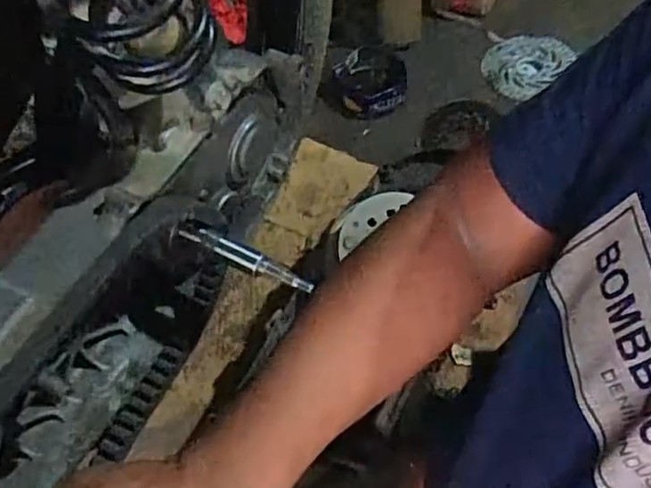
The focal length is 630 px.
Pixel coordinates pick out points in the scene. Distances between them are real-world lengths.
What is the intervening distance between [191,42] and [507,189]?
0.618 ft

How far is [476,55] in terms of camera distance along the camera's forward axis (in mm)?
1848

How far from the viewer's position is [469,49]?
1.844m

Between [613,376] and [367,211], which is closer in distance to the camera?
[613,376]

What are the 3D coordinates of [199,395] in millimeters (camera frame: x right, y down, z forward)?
(-126, 152, 638)

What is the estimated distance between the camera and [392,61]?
5.759 feet

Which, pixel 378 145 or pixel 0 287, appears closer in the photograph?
pixel 0 287

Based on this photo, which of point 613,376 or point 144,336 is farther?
point 144,336

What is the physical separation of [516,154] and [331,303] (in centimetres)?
13.7

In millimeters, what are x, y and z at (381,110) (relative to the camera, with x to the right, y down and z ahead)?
(154, -364, 1719)

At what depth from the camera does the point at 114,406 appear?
1.408 ft

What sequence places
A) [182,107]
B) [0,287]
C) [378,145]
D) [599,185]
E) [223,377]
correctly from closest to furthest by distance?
[599,185], [0,287], [182,107], [223,377], [378,145]

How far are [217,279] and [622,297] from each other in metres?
0.274

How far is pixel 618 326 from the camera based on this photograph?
0.260 meters

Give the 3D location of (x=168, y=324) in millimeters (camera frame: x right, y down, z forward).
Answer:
(-112, 58, 459)

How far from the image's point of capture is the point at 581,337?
0.280 meters

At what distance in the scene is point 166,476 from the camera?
1.037 ft

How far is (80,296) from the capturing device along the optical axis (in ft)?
1.064

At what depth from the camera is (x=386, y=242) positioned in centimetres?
39.0

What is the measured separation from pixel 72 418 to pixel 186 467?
0.447 feet

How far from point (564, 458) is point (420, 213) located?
6.39 inches

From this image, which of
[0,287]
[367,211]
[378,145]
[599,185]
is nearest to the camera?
[599,185]

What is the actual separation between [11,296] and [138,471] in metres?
0.107
